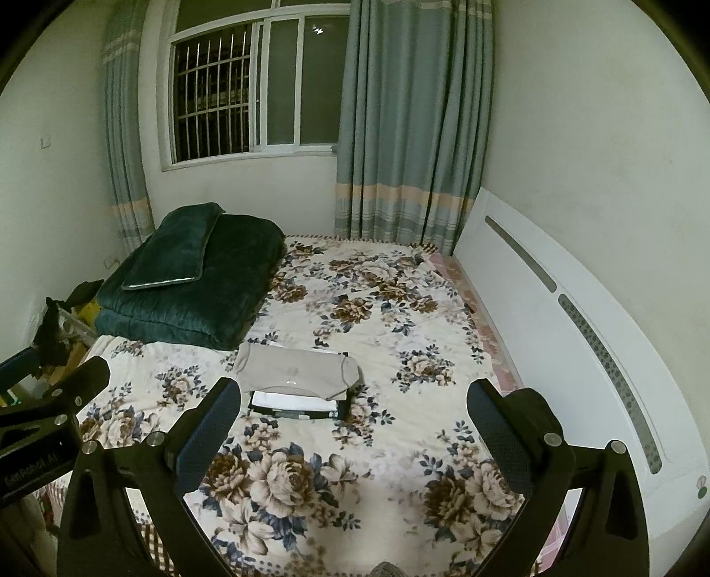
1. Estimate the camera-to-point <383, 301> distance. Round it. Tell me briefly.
It's 1.2 m away.
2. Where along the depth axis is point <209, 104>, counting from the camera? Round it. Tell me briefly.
About 1.4 m from the camera.
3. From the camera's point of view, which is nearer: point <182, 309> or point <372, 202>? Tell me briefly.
Point <182, 309>, it seems.
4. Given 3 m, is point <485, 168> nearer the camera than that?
Yes.
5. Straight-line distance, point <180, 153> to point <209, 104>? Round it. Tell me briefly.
Around 0.5 m, point to point.
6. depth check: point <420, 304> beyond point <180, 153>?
No.
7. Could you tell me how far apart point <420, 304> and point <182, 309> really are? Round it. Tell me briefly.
It's about 1.0 m.
